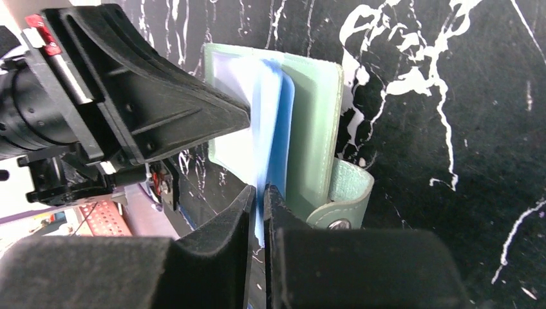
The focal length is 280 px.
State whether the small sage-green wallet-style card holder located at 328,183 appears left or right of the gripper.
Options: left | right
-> right
